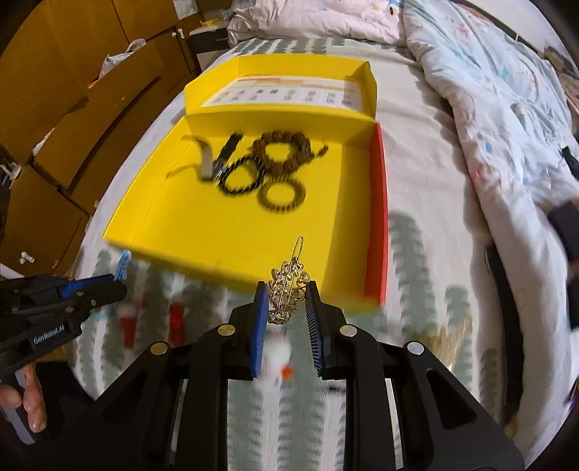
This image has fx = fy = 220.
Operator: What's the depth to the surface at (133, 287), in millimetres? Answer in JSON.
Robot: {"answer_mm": 252}
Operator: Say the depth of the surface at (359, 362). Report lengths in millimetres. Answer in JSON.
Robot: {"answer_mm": 61}
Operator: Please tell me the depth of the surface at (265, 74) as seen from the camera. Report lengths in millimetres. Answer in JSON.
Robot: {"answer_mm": 440}
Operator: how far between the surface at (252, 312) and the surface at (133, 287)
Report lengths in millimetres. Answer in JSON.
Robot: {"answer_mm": 257}
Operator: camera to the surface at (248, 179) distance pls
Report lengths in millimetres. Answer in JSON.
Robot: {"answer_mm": 302}
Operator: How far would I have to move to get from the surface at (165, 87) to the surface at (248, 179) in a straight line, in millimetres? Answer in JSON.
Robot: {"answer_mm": 1212}
